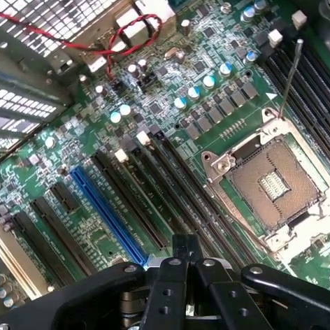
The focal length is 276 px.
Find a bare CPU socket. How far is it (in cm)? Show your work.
Position in the image: (277, 184)
Edge pixels: (252, 155), (297, 216)
Size in pixels = sqrt((297 - 252)**2 + (216 - 155)**2) = 76 px
Real size ~ 5.8 cm
Distance from the camera = focal length * real size / size in pixels = 276 * 5.8 / 76 = 21.1 cm
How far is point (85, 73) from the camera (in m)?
0.21
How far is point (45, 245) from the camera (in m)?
0.22
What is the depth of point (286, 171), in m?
0.21
